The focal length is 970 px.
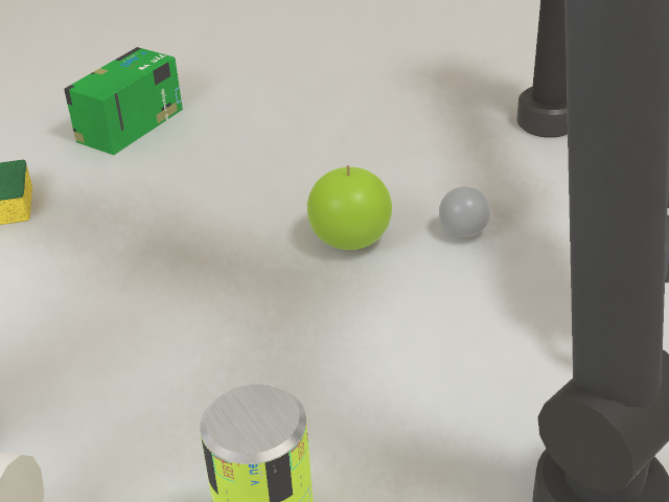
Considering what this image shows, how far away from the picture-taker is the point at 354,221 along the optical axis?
35.00 inches

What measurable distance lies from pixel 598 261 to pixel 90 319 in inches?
19.39

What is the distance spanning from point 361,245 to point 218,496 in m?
0.356

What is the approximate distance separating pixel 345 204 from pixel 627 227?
39.3cm

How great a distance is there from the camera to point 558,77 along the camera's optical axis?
1058 millimetres

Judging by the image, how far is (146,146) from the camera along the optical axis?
110.9 centimetres

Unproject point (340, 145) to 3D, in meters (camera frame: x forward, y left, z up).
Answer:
(1.094, -0.006, 0.118)

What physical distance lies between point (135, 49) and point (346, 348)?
0.524 metres

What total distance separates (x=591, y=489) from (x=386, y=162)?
1.662 feet

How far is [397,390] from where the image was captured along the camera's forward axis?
78.2 cm

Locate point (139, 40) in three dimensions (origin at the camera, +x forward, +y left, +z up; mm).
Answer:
(1344, 271, 292)

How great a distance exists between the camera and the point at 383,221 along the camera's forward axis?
0.904 m

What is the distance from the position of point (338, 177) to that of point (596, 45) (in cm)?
44.4

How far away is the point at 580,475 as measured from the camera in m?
0.619

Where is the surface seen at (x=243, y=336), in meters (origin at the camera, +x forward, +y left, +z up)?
(0.842, 0.079, -0.074)

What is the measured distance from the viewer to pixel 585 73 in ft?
1.607

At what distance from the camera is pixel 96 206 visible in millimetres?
1014

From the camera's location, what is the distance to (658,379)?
58.9cm
